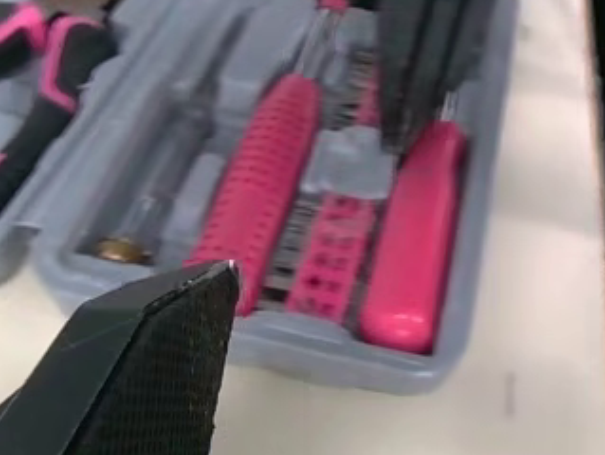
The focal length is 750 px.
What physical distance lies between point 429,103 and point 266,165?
2.17 inches

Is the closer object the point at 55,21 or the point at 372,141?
the point at 372,141

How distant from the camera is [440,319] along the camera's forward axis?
20.4 centimetres

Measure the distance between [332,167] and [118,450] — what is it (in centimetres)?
17.6

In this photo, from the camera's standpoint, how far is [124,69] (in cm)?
25.9

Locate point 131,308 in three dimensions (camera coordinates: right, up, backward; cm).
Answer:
(-1.7, -0.8, -7.9)

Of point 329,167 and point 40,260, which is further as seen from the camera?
point 329,167

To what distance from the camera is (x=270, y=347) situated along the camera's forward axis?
0.633 feet

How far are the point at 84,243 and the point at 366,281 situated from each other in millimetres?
77

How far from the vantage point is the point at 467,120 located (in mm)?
258

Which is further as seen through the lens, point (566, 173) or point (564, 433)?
point (566, 173)

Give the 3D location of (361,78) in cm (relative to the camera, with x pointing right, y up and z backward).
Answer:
(2.2, 5.4, -27.0)

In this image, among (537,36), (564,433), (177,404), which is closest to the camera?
(177,404)

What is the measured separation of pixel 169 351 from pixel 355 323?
12.6 cm

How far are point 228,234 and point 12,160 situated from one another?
6.8cm

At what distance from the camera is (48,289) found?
0.201m

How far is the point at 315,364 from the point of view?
194 mm

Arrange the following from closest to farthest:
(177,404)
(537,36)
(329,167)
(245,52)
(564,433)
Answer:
1. (177,404)
2. (564,433)
3. (329,167)
4. (245,52)
5. (537,36)

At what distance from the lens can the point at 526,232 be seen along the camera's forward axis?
9.51 inches

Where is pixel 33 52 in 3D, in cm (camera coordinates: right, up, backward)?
(-9.0, 6.0, -27.1)

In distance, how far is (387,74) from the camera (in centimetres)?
23.2

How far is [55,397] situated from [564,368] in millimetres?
173

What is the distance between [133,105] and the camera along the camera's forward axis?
0.246 metres
